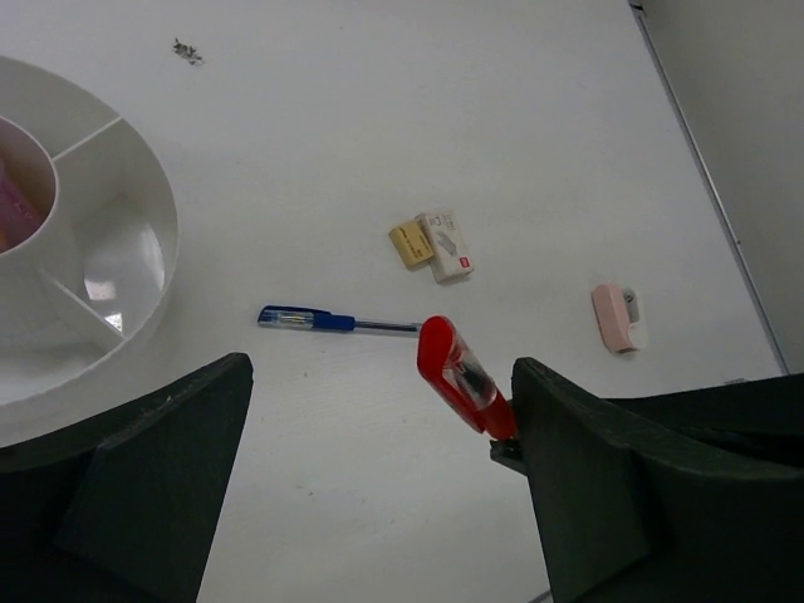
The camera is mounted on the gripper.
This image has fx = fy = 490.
Gripper needs to go left or right to reach the white cup near (x=43, y=269)? -> left
Would the blue pen near (x=285, y=317) remain out ahead of the end effector after it moves 0.05 m forward? -> yes
sideways move needed to align with the blue pen near (x=285, y=317)? [m] Roughly is fine. -> 0.07 m to the left
How far past the fingertips, in the pointing direction, is the white cup near (x=43, y=269)? [m] Roughly is fine. -> 0.05 m
